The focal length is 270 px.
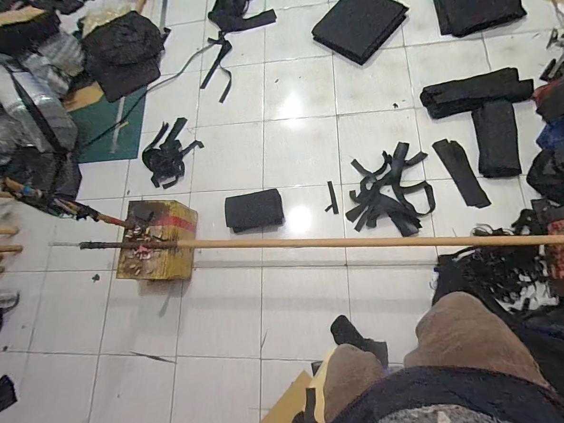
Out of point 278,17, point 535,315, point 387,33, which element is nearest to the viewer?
point 535,315

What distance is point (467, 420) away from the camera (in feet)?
0.910

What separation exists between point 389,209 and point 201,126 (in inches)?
43.30

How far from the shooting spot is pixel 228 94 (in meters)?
1.553

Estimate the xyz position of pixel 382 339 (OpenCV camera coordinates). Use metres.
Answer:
(0.421, 0.537, 1.122)

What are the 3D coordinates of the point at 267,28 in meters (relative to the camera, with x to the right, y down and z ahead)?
(-0.088, -1.114, 1.625)

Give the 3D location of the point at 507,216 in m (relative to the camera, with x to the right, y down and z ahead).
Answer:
(0.995, 0.020, 1.179)

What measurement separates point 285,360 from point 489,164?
1299 millimetres

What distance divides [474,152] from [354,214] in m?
0.637

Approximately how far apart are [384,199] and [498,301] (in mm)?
611

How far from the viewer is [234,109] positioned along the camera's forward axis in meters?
1.540

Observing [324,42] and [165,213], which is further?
[324,42]

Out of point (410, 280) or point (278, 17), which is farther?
point (278, 17)

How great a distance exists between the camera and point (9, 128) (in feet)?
5.353

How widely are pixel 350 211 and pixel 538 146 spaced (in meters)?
0.886

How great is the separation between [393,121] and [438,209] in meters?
0.493

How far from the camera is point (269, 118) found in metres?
1.503

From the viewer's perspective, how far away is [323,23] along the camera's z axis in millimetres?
1547

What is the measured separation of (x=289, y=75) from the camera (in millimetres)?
1531

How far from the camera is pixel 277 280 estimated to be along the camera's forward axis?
4.147 ft

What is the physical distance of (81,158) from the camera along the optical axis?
1588 millimetres

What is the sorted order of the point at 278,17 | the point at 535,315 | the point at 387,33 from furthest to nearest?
the point at 278,17 → the point at 387,33 → the point at 535,315

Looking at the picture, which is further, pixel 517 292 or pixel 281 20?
pixel 281 20
